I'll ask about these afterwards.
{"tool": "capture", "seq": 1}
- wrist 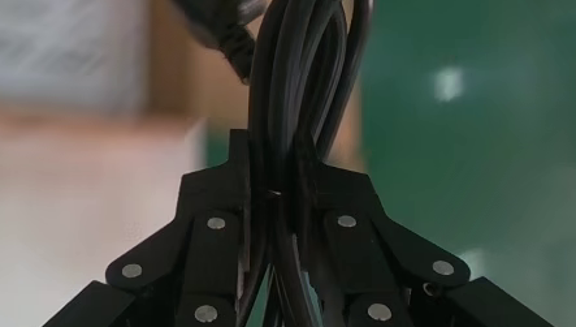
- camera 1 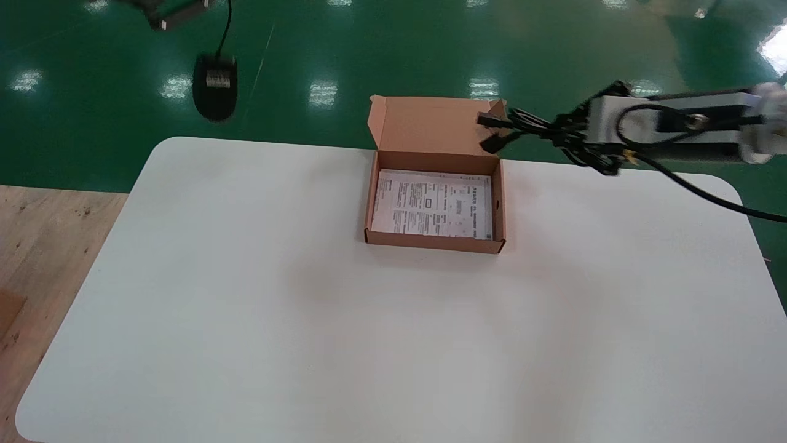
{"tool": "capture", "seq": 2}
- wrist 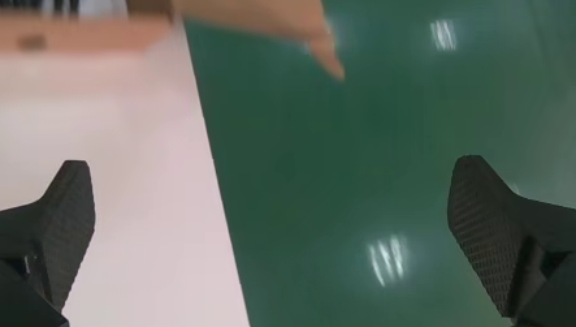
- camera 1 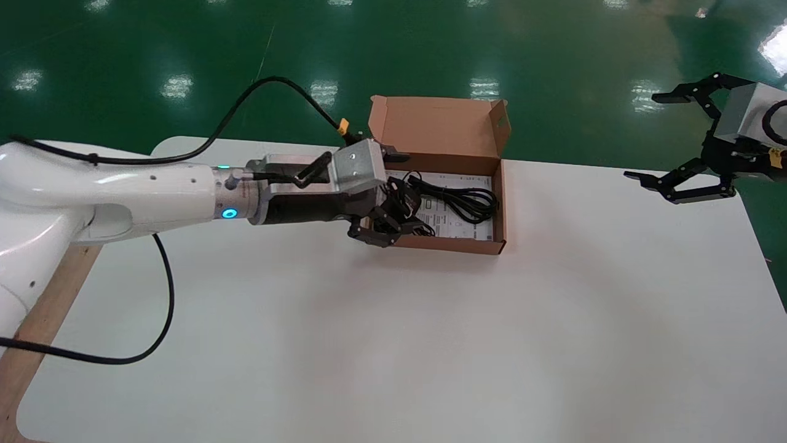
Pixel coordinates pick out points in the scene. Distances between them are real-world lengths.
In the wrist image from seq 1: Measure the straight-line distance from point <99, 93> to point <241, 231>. about 9.6 inches
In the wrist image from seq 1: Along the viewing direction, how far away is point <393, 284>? about 3.7 inches
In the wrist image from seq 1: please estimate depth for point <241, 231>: about 4.4 inches
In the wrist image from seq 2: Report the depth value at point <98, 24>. about 14.2 inches
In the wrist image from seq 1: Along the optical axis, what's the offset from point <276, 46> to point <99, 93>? about 7.2 inches
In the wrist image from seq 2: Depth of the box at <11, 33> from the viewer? about 13.1 inches
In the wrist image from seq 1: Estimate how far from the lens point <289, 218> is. about 5.5 inches
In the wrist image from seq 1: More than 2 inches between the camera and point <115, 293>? yes
